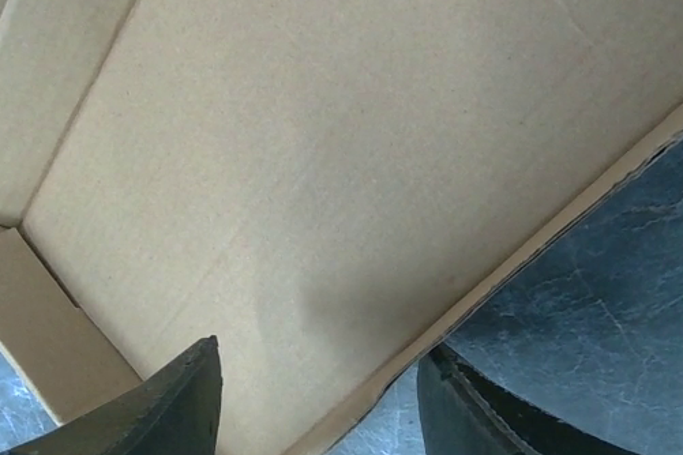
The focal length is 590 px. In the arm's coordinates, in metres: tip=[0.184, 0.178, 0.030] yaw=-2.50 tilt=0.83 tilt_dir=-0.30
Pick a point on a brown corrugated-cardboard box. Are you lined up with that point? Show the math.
Brown corrugated-cardboard box: at (277, 145)
Spot straight below the gripper: (351, 331)
Error right in the image ≈ -0.023 m
Error up in the image ≈ 0.050 m
Image right, in the arm's axes = (cos(yaw), sin(yaw)) = (cos(-2.50), sin(-2.50)) = (-0.801, -0.598)
Image up, in the arm's axes = (-sin(yaw), cos(yaw)) = (0.598, -0.801)
Move = error right × image right + error up × image up = -0.023 × (-0.801, -0.598) + 0.050 × (0.598, -0.801) = (0.048, -0.026) m
Target = tip + move = (0.184, 0.178) + (0.048, -0.026) = (0.232, 0.152) m
Length of the move = √(0.048² + (-0.026)²) = 0.055 m
Lined up (within 0.02 m)? 0.055 ≥ 0.02, so no
